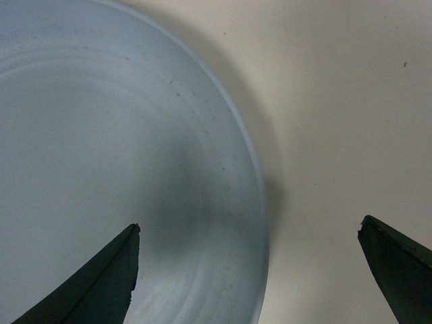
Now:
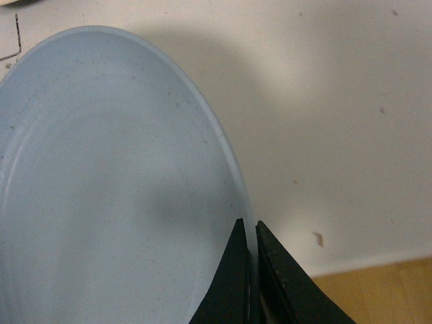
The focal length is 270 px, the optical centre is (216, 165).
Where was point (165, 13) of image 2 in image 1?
[227, 35]
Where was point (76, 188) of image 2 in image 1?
hidden
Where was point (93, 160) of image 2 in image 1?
hidden
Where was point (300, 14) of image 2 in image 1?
[404, 63]
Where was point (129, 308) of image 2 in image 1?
out of view
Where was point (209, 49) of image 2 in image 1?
[283, 93]
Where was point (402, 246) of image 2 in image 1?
out of view
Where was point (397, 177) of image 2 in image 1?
out of view
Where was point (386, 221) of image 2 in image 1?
out of view
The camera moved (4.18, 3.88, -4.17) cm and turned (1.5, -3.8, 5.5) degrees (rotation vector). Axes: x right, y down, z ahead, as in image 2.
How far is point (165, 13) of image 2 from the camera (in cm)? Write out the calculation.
Match in image 1: (227, 35)
Lens distortion: small
Corrected for the turn = (227, 35) rotated by (-1.5, 3.8, -5.5) degrees = (233, 42)
Disparity in x = 233 - 165 = 68 px
Pixels from centre = 233 - 216 = 17 px
Depth = (focal length * move right - pixels from centre * move ahead) / disparity = (270 * 4.18 - 17 * (-4.17)) / 68 = (1128.6 - (-70.89)) / 68 = 1199.49 / 68 = 17.6 cm
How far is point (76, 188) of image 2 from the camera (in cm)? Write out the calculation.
Match in image 1: hidden, so can't triangulate
Depth: about 15.9 cm
